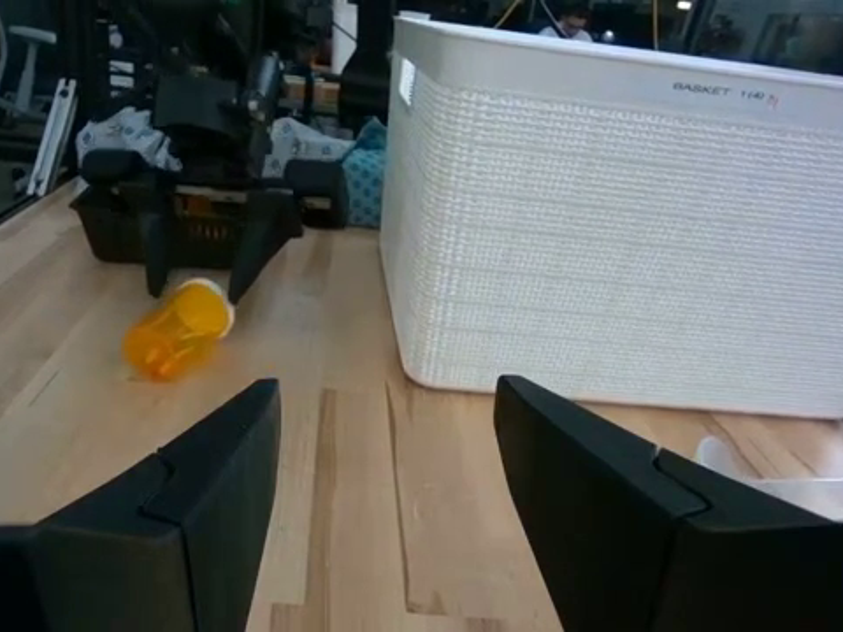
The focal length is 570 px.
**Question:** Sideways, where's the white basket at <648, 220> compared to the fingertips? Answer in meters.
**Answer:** right: 0.160 m

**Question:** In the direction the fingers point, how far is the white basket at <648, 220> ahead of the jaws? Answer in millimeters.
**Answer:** about 223 mm

